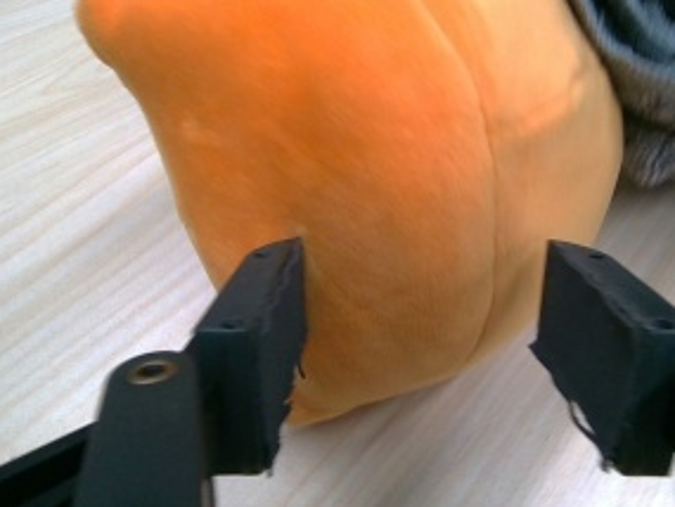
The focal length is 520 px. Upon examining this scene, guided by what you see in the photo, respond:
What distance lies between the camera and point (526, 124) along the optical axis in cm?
11.7

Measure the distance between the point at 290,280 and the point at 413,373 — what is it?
2.07 inches

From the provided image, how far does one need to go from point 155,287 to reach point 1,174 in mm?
86

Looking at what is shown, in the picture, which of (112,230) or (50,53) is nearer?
(112,230)

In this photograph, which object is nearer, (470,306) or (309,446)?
(470,306)

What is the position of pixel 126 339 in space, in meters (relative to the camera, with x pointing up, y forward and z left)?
(-0.027, 0.165, 0.065)

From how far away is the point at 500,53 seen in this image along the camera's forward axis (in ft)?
0.369

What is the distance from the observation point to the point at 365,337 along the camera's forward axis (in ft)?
0.341

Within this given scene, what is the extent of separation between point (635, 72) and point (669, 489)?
0.391 ft

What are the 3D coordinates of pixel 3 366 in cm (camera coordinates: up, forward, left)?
(-3.3, 16.0, 9.9)

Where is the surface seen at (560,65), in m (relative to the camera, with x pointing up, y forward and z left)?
(0.047, 0.125, -0.056)

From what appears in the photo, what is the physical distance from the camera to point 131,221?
0.194 metres

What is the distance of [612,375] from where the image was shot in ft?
0.242

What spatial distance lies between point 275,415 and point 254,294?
0.019 m

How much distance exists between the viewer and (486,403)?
0.150 m

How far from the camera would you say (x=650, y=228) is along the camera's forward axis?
190mm

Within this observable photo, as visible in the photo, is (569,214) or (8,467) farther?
(569,214)

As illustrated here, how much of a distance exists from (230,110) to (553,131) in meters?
0.077

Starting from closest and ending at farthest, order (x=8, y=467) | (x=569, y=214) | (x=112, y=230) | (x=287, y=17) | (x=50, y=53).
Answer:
(x=8, y=467) → (x=287, y=17) → (x=569, y=214) → (x=112, y=230) → (x=50, y=53)

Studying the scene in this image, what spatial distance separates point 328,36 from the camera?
106 mm

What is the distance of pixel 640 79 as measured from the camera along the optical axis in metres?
0.143

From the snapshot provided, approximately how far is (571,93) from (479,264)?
0.053 metres

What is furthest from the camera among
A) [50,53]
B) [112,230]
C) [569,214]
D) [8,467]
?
[50,53]
